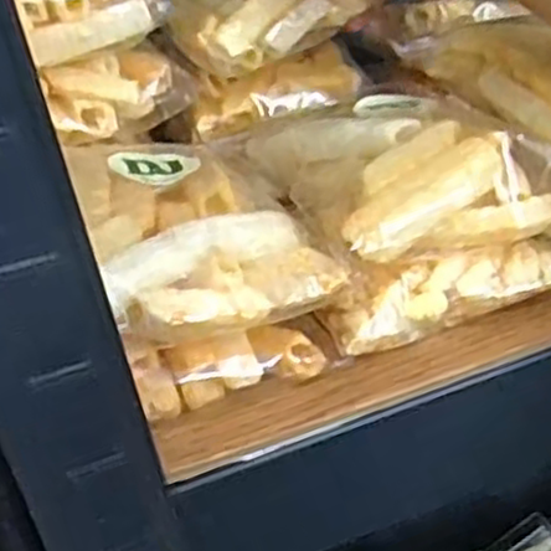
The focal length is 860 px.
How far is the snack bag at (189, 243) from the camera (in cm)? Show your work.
Opposite edges: (99, 268), (344, 268)
Actual size ≈ 7.4 cm
Size in the image = 344 - 99 = 245 px
Distance from the camera = focal length × actual size / size in the image = 860 × 7.4 / 245 = 26.0 cm
